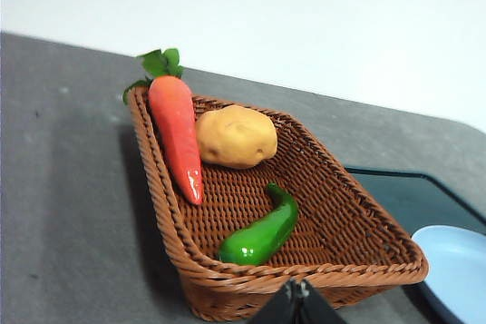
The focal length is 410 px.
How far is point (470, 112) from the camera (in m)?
1.17
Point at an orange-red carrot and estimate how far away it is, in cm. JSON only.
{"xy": [177, 137], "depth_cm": 37.3}
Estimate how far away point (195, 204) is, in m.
0.35
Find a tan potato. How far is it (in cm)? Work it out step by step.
Location: (236, 137)
Endpoints: (230, 105), (243, 169)
Apparent size = √((243 − 230)² + (169 − 105)²) = 65 px
Real size ≈ 6.7 cm
Distance from the camera = focal length × real size / apparent size = 410 × 6.7 / 65 = 42.3 cm
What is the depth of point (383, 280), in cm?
27.2
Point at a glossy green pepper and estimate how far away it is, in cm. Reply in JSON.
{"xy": [262, 235], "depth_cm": 30.4}
